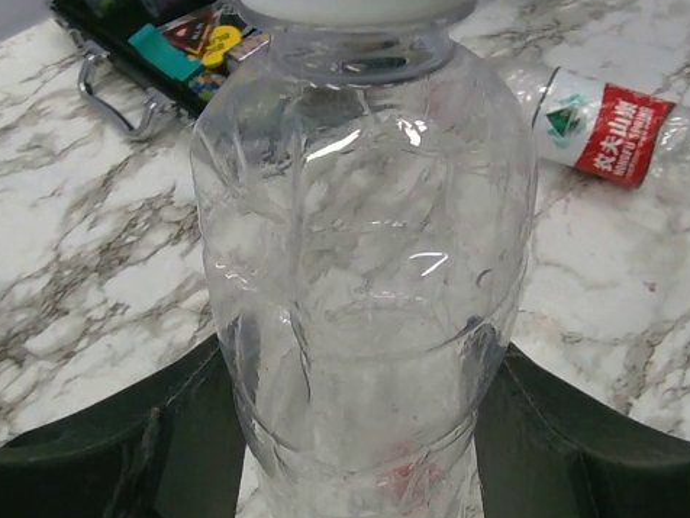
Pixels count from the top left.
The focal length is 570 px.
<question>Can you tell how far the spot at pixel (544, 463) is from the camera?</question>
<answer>That's 3 inches.</answer>
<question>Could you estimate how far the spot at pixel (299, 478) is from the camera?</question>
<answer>4 inches.</answer>
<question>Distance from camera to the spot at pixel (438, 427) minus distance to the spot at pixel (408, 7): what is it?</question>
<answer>Roughly 1 inch farther from the camera.</answer>
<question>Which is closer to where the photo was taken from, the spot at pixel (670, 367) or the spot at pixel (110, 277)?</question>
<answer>The spot at pixel (670, 367), it seems.</answer>
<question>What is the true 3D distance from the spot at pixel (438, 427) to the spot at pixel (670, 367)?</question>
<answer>Looks like 12 inches.</answer>
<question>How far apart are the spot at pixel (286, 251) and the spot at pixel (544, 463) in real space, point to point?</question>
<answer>2 inches</answer>
